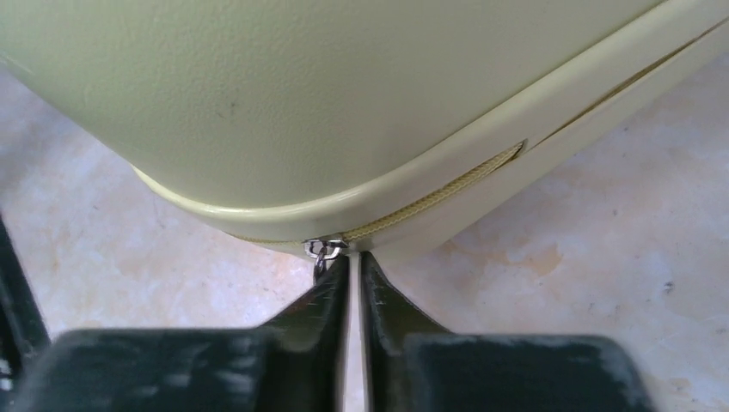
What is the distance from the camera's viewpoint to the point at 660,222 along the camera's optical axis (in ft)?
0.640

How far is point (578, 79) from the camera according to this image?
0.087m

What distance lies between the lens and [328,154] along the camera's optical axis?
79mm

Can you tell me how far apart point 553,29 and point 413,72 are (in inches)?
1.25

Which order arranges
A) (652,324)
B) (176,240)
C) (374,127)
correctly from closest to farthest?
(374,127), (652,324), (176,240)

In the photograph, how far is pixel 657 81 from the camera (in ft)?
0.416

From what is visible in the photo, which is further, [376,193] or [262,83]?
[376,193]

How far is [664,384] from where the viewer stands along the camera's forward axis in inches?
1.22

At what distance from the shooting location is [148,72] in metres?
0.062

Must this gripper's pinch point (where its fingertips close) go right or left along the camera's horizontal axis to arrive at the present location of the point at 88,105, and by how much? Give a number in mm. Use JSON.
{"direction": "left", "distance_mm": 48}

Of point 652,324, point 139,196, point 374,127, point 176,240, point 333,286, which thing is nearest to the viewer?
point 374,127

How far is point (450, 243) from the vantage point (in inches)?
8.76

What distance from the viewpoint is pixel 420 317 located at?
3.34 inches

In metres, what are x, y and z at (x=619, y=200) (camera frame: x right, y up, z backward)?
(0.142, 0.005, -0.205)

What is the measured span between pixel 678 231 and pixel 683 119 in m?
0.069

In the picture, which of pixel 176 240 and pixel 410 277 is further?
pixel 176 240

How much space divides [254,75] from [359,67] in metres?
0.018

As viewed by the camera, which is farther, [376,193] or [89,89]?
[376,193]

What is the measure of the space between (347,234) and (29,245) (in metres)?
0.370

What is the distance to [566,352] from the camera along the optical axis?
0.107ft

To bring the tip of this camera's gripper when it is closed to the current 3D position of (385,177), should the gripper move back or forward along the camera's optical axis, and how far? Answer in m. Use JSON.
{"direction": "back", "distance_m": 0.060}

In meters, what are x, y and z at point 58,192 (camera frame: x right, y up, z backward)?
(-0.288, 0.015, -0.346)

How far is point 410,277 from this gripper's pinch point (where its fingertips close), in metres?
0.083

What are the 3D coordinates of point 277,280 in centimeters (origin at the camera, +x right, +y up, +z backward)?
(-5.8, -4.8, -24.7)

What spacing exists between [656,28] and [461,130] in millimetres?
54

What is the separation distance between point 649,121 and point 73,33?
0.876 feet

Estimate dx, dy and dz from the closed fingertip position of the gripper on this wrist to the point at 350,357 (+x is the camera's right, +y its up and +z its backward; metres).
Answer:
(-0.004, -0.066, -0.066)
